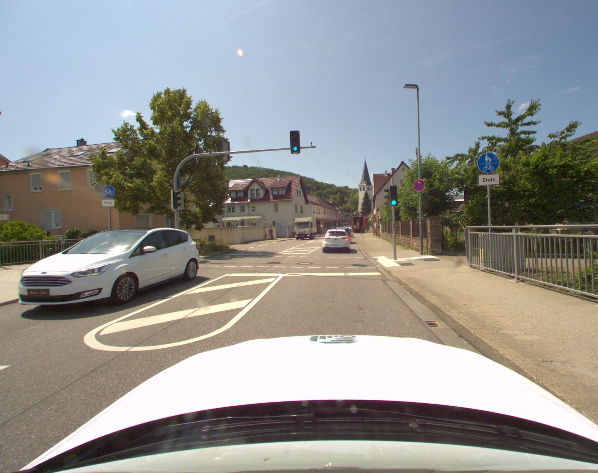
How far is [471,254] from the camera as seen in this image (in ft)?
27.6

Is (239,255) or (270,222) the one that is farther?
(270,222)

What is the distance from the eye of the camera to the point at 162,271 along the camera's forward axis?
300 inches

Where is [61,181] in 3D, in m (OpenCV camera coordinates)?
(-17.97, -4.22, 23.72)

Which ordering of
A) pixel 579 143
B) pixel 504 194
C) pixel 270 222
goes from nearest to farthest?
pixel 504 194, pixel 579 143, pixel 270 222

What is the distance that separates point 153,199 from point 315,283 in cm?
1385

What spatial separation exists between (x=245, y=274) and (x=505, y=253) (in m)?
7.66

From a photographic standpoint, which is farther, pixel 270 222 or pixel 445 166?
pixel 270 222

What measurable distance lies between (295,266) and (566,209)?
11042 millimetres

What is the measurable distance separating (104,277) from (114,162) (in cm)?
1403

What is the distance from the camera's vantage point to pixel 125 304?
6.32 metres

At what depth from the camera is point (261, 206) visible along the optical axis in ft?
176

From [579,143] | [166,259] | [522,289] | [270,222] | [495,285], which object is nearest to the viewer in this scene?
[522,289]

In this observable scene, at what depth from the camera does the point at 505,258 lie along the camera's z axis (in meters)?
6.55

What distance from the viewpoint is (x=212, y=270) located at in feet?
35.6

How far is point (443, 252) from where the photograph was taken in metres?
12.5

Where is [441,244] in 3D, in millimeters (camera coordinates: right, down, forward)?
(6620, 376, 12483)

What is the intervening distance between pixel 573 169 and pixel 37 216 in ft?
112

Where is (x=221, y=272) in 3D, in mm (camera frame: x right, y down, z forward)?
(-2666, 1235, 10442)

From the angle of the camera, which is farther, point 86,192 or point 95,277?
point 86,192

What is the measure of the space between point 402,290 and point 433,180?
32.7 feet

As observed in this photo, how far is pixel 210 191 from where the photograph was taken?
18734mm

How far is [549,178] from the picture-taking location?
10615mm
